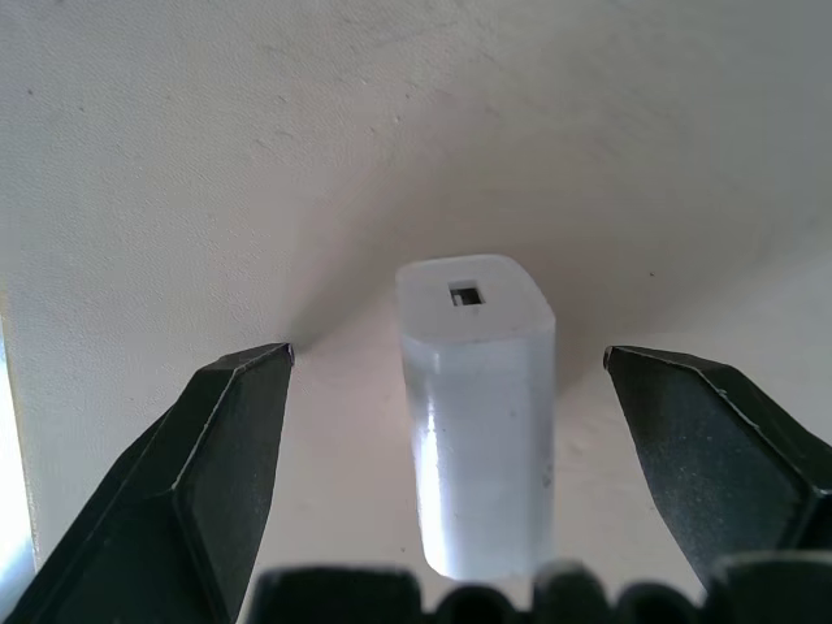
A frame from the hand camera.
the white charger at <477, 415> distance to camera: 79 millimeters
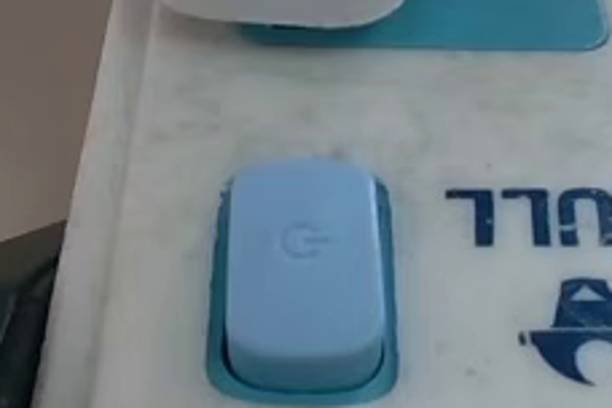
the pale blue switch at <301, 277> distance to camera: 74 millimeters
